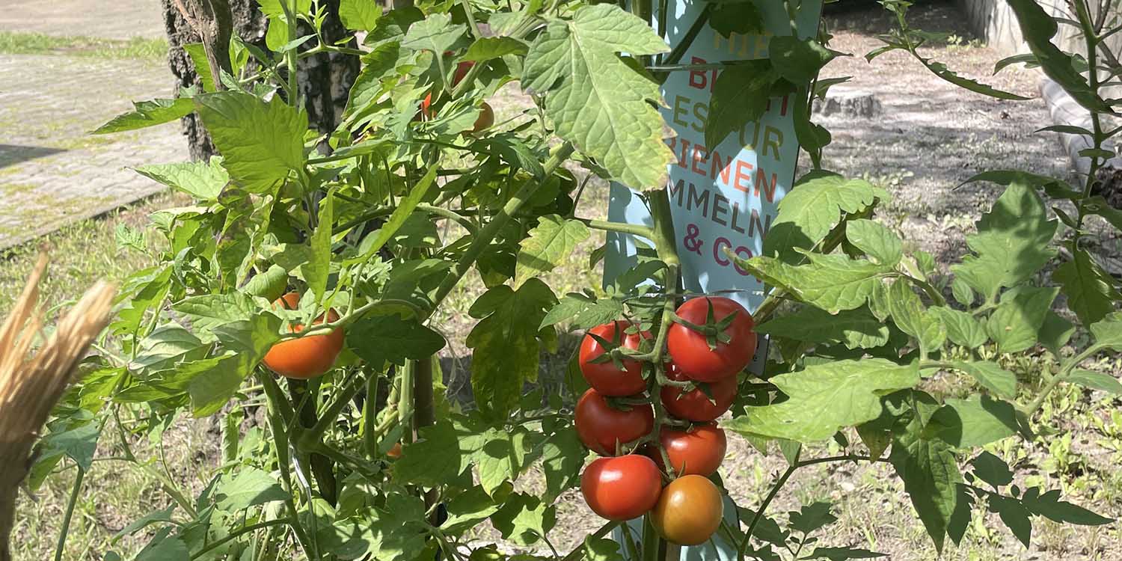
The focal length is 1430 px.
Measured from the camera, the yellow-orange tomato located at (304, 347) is 33.9 inches away.
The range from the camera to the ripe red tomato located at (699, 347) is 33.1 inches.
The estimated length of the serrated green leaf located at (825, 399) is 4.0 inches.
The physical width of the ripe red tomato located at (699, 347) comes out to 2.1 inches.
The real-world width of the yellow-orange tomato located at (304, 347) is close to 2.0 inches.
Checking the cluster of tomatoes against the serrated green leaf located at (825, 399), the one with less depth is the serrated green leaf.
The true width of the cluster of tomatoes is 3.5 inches.
